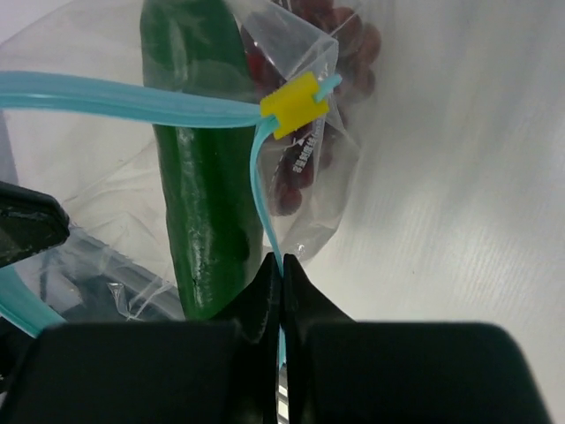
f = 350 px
1. What distance is the spot at pixel column 487, row 316 from the camera at? No need to be exact.
8 inches
2. What distance is the spot at pixel column 218, row 158 from the camera at? No need to be exact.
5 inches
3. What distance is the spot at pixel column 343, row 268 from the camera at? No need to be exact.
10 inches
4. What distance is the spot at pixel column 89, row 193 from the camera at? No need to be exact.
17 inches
5. What distance is the spot at pixel column 222, row 71 from the camera at? No need to be exact.
4 inches
6. What distance is the spot at pixel column 338, row 228 from the camera at? No need to be exact.
10 inches
7. If you stretched a string from the spot at pixel column 343, row 268 straight to the spot at pixel column 222, row 71, how long would it be? No need to be exact.
7 inches
